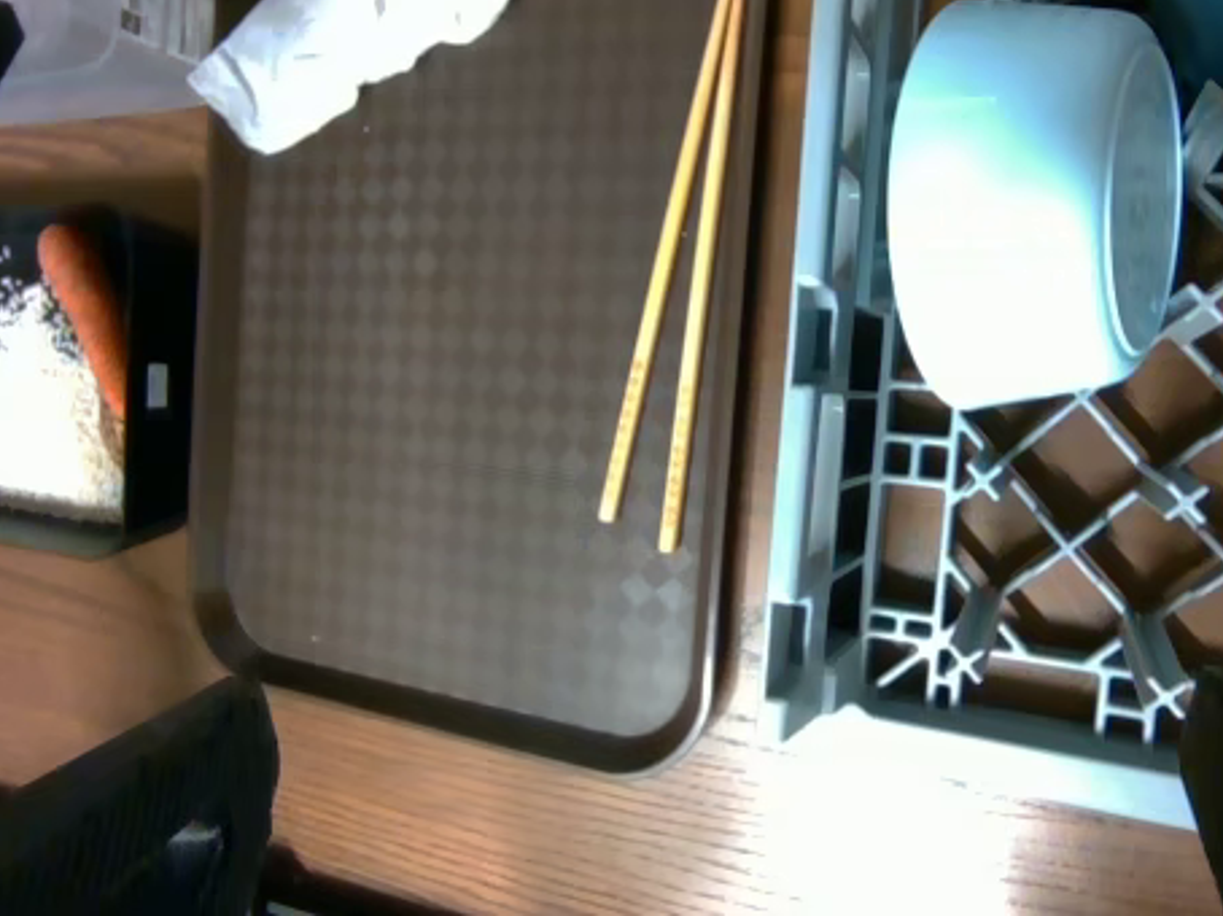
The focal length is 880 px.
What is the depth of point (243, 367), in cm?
46.1
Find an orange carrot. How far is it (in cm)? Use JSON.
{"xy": [74, 268], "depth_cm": 47.3}
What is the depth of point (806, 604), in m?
0.275
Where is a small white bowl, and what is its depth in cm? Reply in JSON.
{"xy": [1035, 138], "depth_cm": 20.2}
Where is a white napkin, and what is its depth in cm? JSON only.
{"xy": [365, 4], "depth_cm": 40.4}
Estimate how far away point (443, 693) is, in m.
0.425
